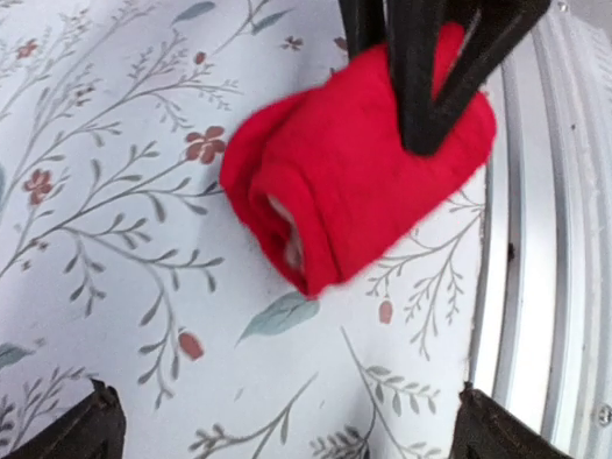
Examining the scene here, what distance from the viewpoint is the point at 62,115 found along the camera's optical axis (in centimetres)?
14.9

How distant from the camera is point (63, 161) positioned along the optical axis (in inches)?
5.59

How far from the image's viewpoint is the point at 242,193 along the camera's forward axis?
124 mm

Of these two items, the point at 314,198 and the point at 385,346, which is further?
the point at 385,346

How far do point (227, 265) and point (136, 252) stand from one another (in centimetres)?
3.4

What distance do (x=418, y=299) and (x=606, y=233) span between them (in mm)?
120

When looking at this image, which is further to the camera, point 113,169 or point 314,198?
point 113,169

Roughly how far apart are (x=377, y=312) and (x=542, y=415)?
0.291 ft

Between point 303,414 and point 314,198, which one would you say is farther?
point 303,414

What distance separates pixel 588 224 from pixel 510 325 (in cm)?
7.5

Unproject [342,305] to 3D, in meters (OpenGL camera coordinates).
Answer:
(0.013, -0.027, -0.140)

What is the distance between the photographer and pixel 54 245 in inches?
5.14

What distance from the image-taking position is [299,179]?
9.1 cm

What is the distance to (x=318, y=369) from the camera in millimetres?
131

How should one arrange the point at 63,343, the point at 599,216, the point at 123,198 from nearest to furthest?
the point at 63,343 < the point at 123,198 < the point at 599,216

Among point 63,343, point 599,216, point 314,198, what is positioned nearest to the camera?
point 314,198

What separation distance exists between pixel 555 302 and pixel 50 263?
21.0cm

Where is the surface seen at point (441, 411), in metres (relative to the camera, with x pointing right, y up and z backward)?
(0.051, -0.067, -0.131)

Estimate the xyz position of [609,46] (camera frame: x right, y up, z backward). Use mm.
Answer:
(246, 143, -231)

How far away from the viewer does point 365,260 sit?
0.355 feet

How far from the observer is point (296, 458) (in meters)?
0.12

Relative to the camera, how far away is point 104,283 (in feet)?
0.42

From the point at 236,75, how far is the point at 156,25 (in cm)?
5.6
